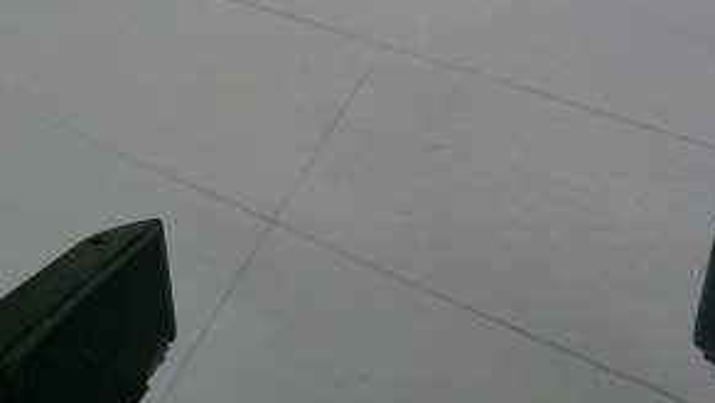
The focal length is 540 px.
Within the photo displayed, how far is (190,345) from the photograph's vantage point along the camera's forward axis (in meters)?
0.18

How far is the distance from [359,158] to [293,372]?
0.274ft

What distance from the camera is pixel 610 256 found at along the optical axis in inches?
7.02

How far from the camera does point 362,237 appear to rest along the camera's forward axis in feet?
0.64

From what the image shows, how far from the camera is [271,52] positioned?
0.791 feet

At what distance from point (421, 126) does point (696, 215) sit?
10.4cm

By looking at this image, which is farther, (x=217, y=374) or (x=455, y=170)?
(x=455, y=170)

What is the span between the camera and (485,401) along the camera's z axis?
16.3 centimetres

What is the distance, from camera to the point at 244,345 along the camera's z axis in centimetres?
18.2

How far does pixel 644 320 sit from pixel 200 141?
0.588 feet

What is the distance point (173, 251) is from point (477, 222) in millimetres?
113

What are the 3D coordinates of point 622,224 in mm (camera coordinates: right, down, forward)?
(93, 8, 183)

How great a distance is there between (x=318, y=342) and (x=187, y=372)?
4.5cm

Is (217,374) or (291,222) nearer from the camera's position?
(217,374)

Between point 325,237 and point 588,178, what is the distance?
9.9cm

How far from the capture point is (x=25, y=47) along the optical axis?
26.3cm

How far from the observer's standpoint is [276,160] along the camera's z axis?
21.4 centimetres

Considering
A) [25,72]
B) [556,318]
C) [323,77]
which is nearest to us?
[556,318]

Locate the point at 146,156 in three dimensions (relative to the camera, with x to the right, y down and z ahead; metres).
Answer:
(-0.087, -0.019, 0.224)

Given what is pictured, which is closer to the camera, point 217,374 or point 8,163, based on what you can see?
point 217,374

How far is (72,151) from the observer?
0.23m

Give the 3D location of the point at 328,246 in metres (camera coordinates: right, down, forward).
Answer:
(-0.010, 0.017, 0.194)

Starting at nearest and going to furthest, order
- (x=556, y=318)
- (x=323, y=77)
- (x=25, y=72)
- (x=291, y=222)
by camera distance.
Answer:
1. (x=556, y=318)
2. (x=291, y=222)
3. (x=323, y=77)
4. (x=25, y=72)
